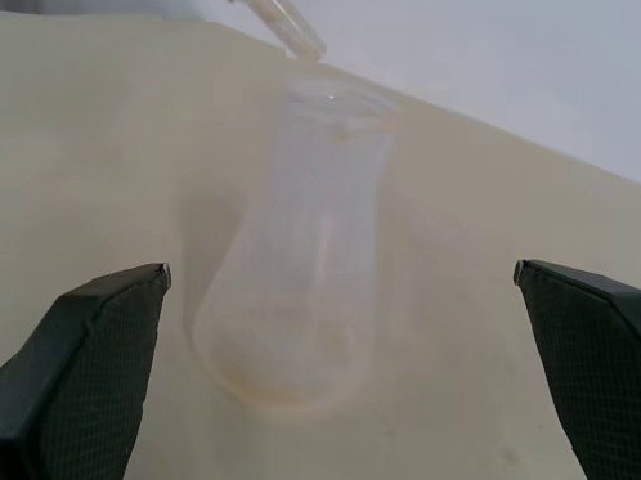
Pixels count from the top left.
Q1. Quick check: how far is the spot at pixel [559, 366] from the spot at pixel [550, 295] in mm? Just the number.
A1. 12

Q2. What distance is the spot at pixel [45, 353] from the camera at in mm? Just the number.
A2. 64

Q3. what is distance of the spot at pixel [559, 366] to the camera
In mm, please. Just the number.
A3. 86

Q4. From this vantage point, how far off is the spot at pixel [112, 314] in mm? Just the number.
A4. 73

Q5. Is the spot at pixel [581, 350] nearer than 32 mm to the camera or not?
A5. no

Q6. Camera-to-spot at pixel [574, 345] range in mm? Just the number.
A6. 81

